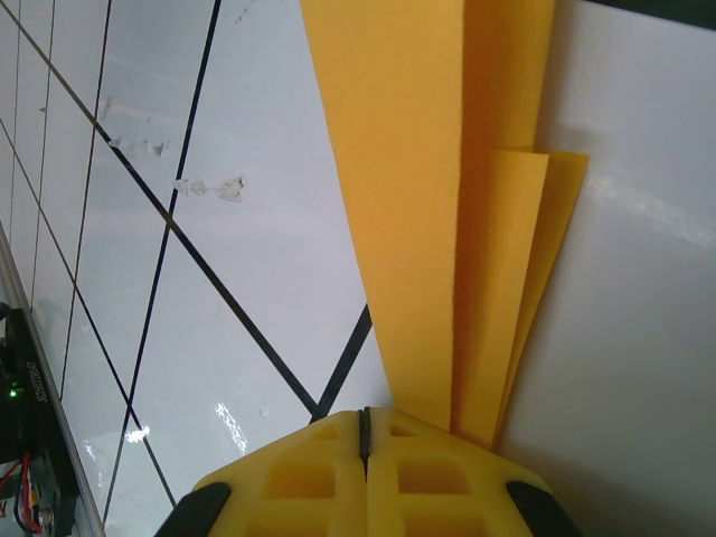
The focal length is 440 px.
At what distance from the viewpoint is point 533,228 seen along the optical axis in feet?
0.231

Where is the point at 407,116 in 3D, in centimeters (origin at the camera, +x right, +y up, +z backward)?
(0.9, 2.9, -8.3)

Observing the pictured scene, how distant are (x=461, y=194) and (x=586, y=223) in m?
0.021

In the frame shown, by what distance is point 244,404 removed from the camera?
0.445 feet

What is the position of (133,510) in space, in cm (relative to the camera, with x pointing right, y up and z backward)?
(-10.9, -11.6, -21.4)

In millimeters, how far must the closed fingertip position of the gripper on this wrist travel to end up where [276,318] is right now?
43

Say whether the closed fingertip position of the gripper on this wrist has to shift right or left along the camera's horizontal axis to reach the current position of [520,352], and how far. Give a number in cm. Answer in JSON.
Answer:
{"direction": "right", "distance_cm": 2.5}

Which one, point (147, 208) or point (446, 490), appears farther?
point (147, 208)

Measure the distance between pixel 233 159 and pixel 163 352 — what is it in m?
0.089

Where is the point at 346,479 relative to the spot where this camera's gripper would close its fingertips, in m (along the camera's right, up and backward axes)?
(-0.004, 0.004, 0.029)

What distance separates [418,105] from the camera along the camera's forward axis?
0.265ft

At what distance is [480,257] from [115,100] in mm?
195

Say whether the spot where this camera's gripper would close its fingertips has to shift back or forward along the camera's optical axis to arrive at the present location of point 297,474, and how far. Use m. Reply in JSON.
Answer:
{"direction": "back", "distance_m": 0.023}

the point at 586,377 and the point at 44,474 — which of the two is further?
the point at 44,474

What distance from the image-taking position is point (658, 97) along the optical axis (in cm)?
5.8

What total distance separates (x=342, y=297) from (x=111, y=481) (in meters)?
0.214

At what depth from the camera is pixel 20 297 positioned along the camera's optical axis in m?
0.391

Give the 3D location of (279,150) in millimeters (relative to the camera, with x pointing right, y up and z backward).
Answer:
(-21, 32, -116)

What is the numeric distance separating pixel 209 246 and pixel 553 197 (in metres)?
0.110

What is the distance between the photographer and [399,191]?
0.283ft

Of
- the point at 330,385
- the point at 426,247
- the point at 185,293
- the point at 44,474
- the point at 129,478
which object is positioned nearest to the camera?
the point at 426,247

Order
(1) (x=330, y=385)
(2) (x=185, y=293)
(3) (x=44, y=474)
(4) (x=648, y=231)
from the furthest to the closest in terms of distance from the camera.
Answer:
(3) (x=44, y=474), (2) (x=185, y=293), (1) (x=330, y=385), (4) (x=648, y=231)

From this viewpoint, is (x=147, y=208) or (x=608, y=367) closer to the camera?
(x=608, y=367)

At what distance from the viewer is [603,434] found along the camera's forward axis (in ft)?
0.215

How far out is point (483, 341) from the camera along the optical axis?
78 millimetres

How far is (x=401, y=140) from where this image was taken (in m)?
0.084
